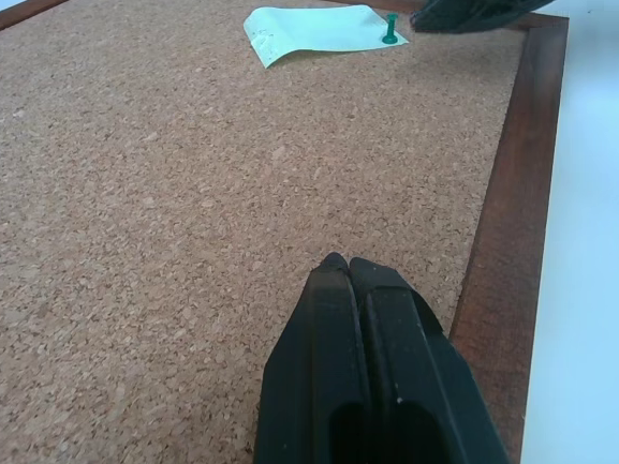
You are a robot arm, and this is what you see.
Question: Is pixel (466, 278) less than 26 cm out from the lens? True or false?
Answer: true

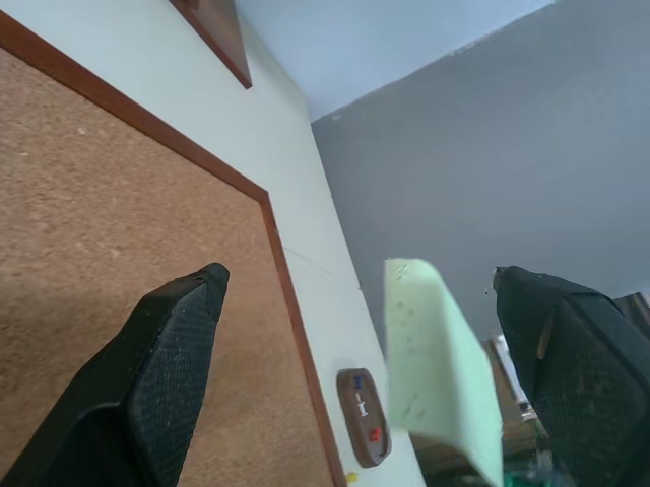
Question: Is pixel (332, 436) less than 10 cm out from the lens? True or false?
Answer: false

